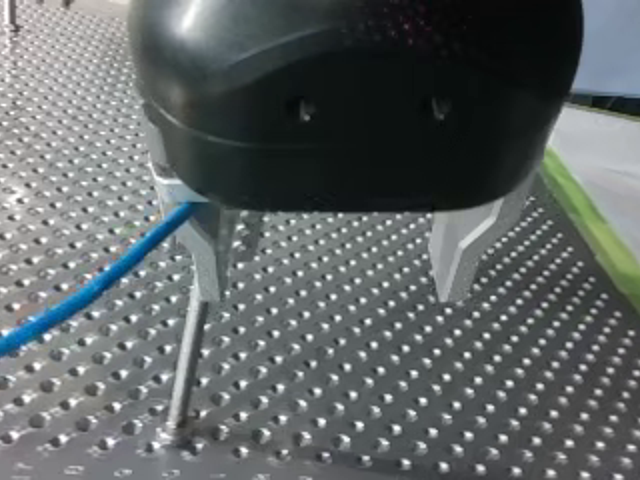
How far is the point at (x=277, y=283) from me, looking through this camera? 384 mm
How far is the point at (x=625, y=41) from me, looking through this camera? 1029 mm
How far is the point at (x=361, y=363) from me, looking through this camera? 344 mm
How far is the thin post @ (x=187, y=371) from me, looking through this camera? 250 mm
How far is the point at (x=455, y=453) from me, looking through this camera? 308 mm
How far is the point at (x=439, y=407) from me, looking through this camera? 332 mm
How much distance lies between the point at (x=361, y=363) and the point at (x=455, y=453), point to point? 69 mm
